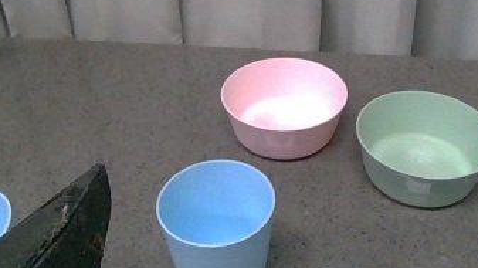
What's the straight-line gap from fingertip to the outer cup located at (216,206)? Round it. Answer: Approx. 33 centimetres
